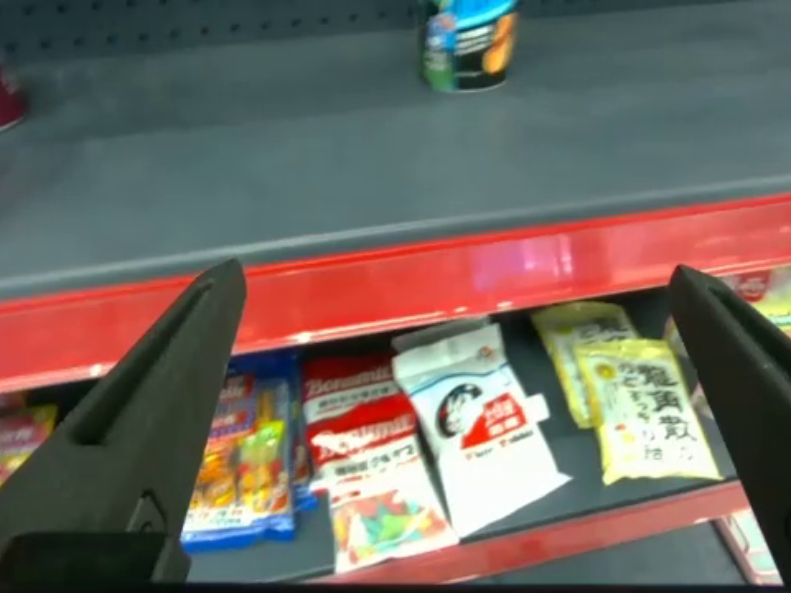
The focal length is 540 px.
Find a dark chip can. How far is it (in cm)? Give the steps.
Position in the image: (465, 25)
Endpoints: (421, 45), (513, 45)
Size in the image = 513 - 421 = 92 px
True size: about 6.4 cm
Distance = focal length * true size / size in the image = 540 * 6.4 / 92 = 37.6 cm
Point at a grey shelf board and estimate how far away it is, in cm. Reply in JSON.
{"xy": [272, 150], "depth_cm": 32.6}
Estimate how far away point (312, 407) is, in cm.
66.4
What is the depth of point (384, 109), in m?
0.364
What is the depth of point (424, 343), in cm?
67.7
